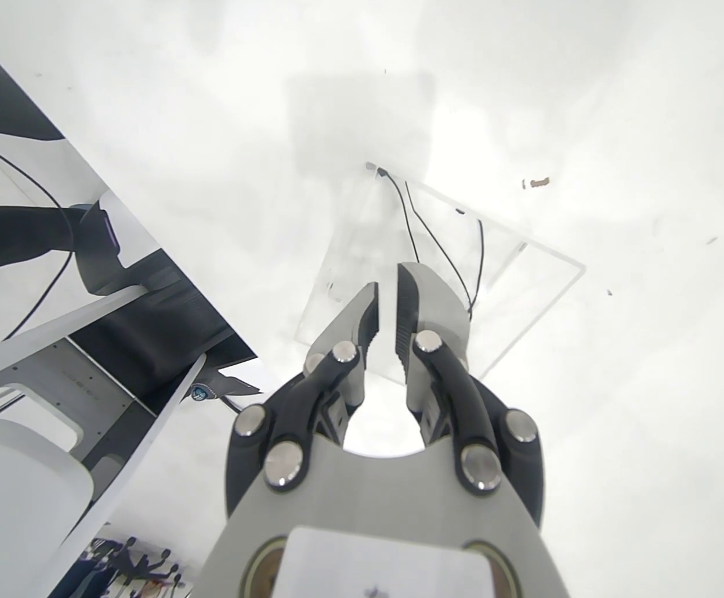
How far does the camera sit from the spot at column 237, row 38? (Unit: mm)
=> 110 millimeters
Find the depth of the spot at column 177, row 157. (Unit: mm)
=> 142 millimeters
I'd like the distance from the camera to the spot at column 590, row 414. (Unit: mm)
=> 176 millimeters
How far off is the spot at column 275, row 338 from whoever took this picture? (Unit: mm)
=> 195 millimeters
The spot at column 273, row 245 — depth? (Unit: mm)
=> 158 millimeters
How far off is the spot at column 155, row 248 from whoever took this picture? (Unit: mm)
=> 580 millimeters
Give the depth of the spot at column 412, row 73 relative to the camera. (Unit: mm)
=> 102 millimeters
